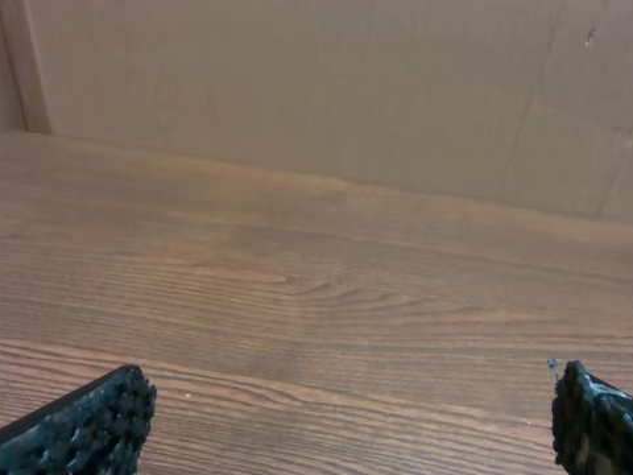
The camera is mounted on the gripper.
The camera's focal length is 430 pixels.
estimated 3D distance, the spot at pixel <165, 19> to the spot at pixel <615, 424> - 63.2 centimeters
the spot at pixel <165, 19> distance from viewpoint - 56.4 centimeters
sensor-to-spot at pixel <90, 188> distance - 53.9 centimeters
